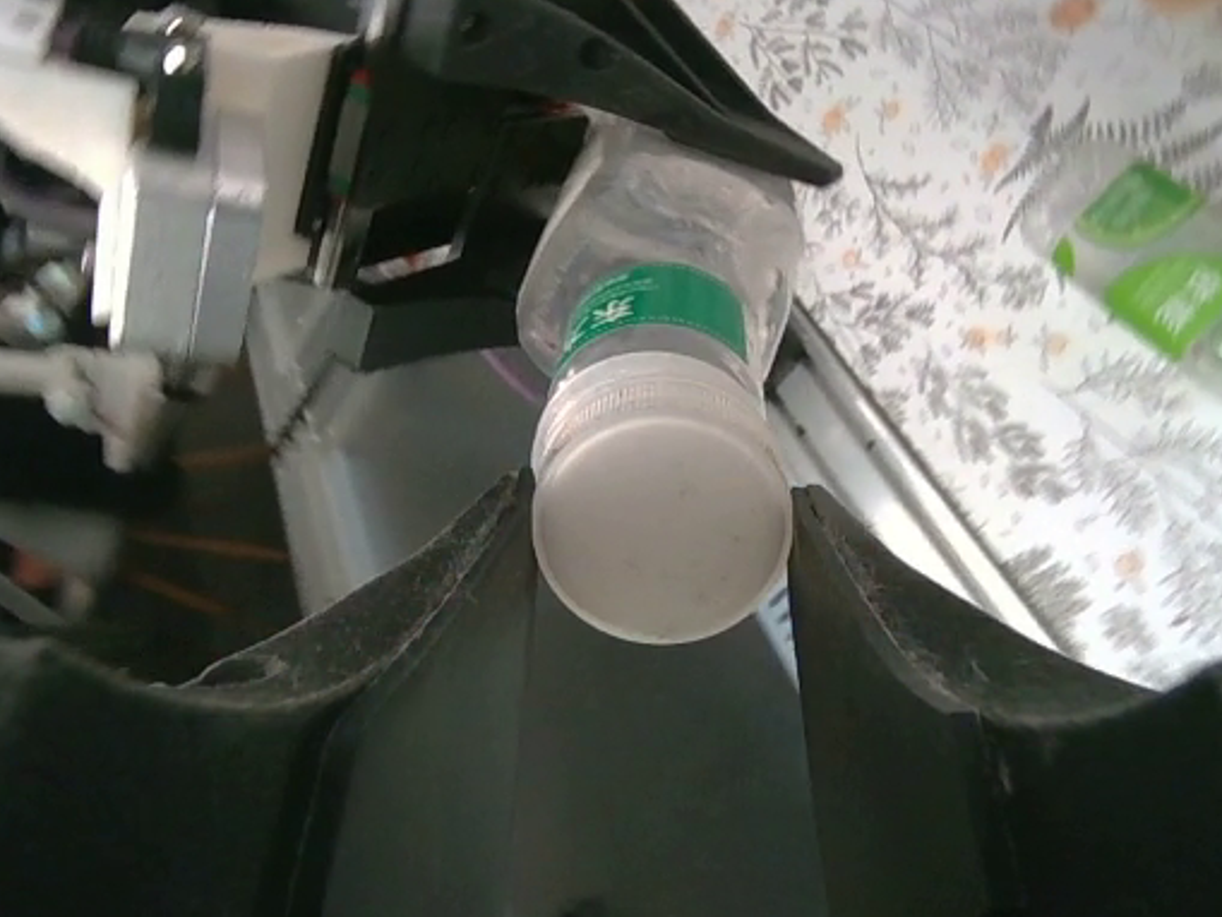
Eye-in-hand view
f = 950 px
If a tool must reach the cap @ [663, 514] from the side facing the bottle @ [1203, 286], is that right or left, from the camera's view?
right
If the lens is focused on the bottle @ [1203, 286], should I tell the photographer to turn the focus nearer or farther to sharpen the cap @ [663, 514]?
nearer
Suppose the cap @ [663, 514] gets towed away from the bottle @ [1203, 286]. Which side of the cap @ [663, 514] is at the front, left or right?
left
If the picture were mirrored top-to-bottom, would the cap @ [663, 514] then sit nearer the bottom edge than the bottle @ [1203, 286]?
no
